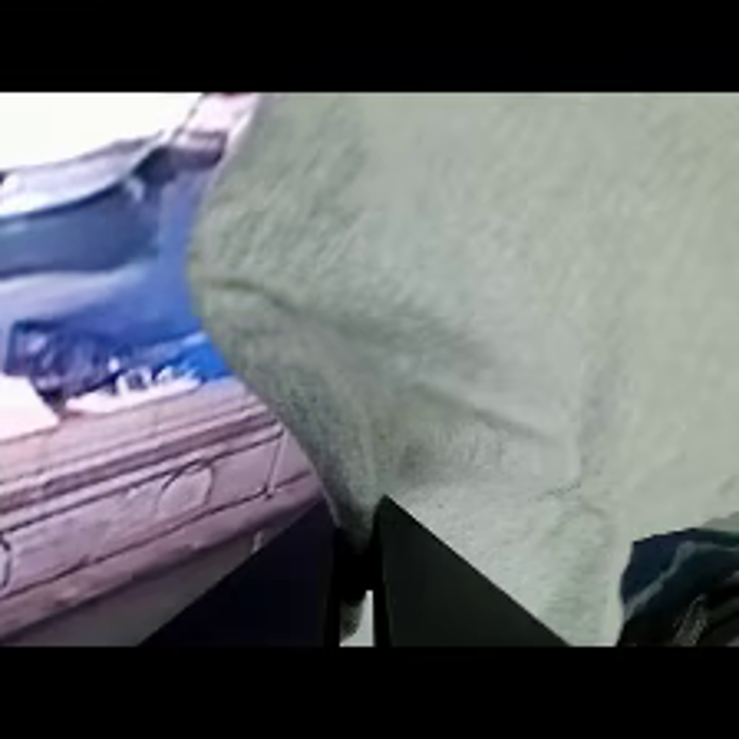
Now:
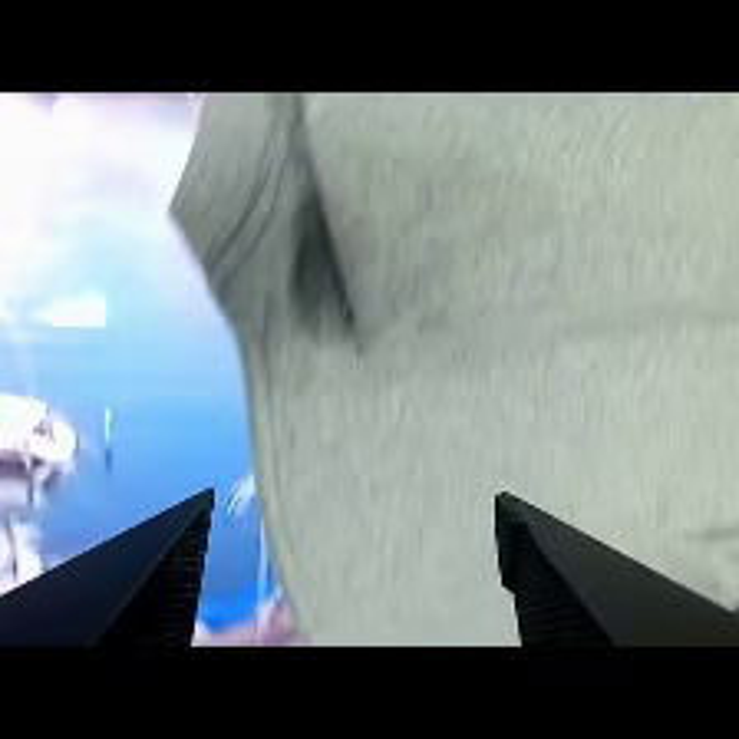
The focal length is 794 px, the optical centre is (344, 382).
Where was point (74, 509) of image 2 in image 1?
out of view
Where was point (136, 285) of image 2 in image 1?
out of view
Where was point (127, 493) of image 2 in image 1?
out of view
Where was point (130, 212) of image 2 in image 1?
out of view
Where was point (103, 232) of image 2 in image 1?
out of view
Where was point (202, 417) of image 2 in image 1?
out of view
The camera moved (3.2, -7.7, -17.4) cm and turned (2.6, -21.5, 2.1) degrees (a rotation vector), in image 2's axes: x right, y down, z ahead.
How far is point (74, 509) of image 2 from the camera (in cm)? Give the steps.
In image 1: out of view, so can't triangulate
Depth by eye ≈ 27.6 cm
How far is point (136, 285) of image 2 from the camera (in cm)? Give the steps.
In image 1: out of view, so can't triangulate
Depth by eye ≈ 25.9 cm
